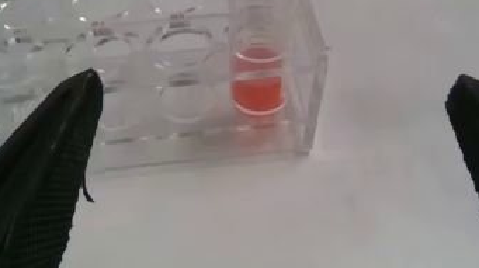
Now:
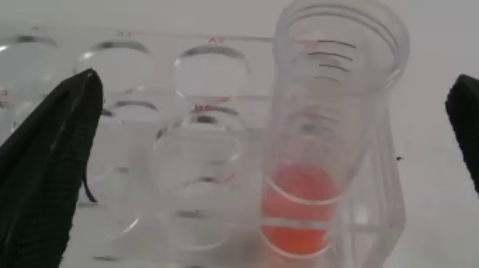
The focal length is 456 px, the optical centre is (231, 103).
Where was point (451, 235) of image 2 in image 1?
[372, 90]
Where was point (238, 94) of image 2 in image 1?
[199, 5]
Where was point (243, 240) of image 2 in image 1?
[222, 119]
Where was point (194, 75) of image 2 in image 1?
out of view
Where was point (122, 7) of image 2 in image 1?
out of view
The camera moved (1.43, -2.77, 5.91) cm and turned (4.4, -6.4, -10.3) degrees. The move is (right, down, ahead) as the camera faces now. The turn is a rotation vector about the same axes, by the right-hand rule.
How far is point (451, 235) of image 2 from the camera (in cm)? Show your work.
Match in image 1: (372, 90)
Lens distortion: small
Corrected for the turn = (372, 90) rotated by (-4.4, 6.4, 10.3) degrees = (427, 156)
Parallax in y = 156 - 235 = -79 px
Pixels from centre = 156 - 103 = 53 px
Depth = (focal length · move down - pixels from centre · move ahead) / parallax = (456 · (-2.77) - 53 · 5.91) / (-79) = (-1263.12 - 313.23) / (-79) = -1576.35 / (-79) = 20.0 cm
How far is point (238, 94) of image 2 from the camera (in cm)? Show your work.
Match in image 1: (199, 5)
Lens distortion: small
Corrected for the turn = (199, 5) rotated by (-4.4, 6.4, 10.3) degrees = (265, 41)
Parallax in y = 41 - 94 = -53 px
Pixels from centre = 41 - 103 = -62 px
Depth = (focal length · move down - pixels from centre · move ahead) / parallax = (456 · (-2.77) - (-62) · 5.91) / (-53) = (-1263.12 - (-366.42)) / (-53) = -896.7 / (-53) = 16.9 cm
